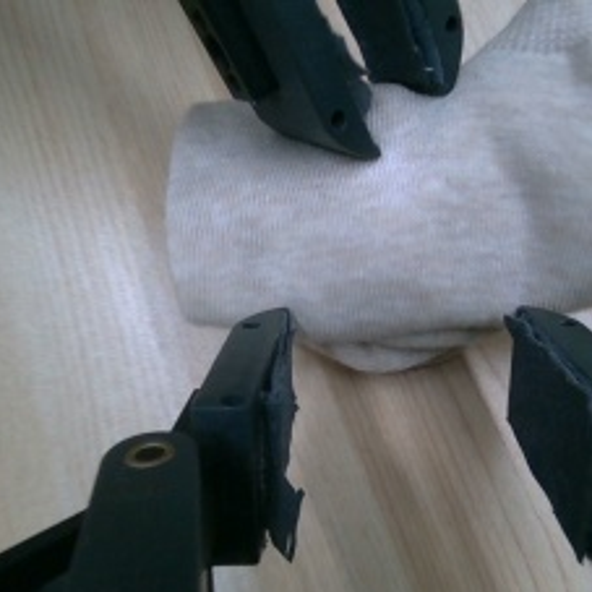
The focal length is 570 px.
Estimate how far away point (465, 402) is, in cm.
11.8
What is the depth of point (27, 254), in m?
0.130
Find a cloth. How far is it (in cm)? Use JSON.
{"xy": [494, 217], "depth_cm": 9.6}
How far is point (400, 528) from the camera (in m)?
0.112
